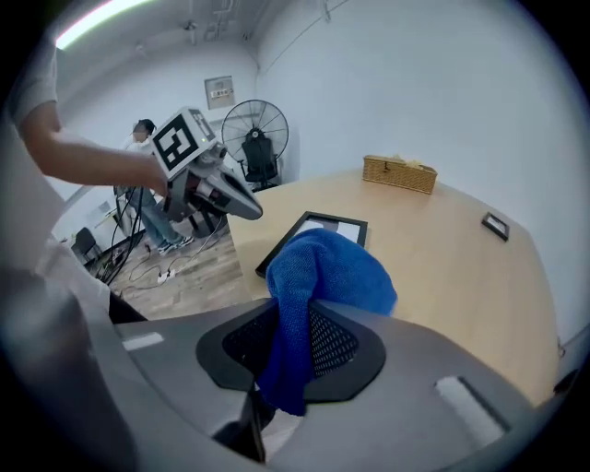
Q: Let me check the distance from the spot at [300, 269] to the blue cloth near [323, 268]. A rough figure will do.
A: 2cm.
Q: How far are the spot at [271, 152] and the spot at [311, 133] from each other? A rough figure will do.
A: 94cm.
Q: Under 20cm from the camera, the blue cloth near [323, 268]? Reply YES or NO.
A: YES.
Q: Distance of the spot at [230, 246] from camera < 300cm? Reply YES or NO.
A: YES.
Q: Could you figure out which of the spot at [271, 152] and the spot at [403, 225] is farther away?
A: The spot at [271, 152].
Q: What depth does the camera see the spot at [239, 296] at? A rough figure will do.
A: 106cm.
